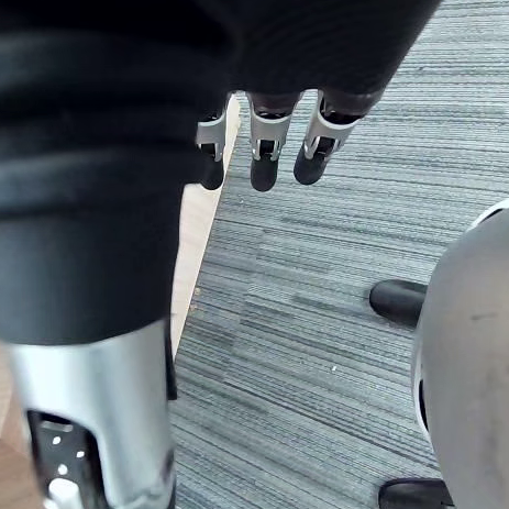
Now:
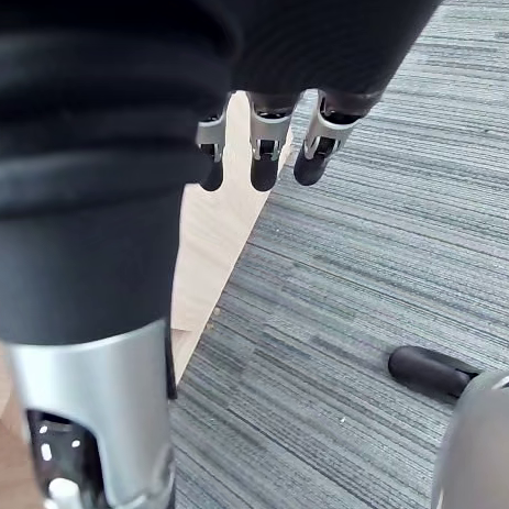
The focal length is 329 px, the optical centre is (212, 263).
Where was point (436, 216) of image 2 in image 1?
[389, 158]
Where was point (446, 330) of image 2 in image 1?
[416, 264]
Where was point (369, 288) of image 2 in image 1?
[338, 239]
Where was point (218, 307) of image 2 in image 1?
[198, 287]
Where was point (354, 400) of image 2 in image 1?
[341, 348]
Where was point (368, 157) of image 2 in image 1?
hidden
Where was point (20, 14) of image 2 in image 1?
on the gripper
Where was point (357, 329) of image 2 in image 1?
[333, 280]
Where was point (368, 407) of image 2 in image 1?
[356, 351]
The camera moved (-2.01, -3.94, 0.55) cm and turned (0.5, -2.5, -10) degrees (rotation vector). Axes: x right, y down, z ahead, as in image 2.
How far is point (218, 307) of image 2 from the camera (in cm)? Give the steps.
Same point in image 1: (198, 287)
Lens distortion: small
Without the rotation = (198, 287) rotated by (-0.5, 2.5, 10) degrees = (208, 288)
Shift in y = 288 − 307 = -19 px
Pixels from centre = 288 − 263 = 25 px
Depth = (focal length × move down − pixels from centre × move ahead) ÷ shift = (329 × (-3.94) − 25 × 0.55) ÷ (-19) = (-1296.26 − 13.75) ÷ (-19) = -1310.01 ÷ (-19) = 68.9 cm
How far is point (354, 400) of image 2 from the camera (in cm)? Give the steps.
Same point in image 1: (341, 348)
Lens distortion: small
Without the rotation = (341, 348) rotated by (-0.5, 2.5, 10) degrees = (341, 375)
Shift in y = 375 − 400 = -25 px
Pixels from centre = 375 − 263 = 112 px
Depth = (focal length × move down − pixels from centre × move ahead) ÷ shift = (329 × (-3.94) − 112 × 0.55) ÷ (-25) = (-1296.26 − 61.6) ÷ (-25) = -1357.86 ÷ (-25) = 54.3 cm
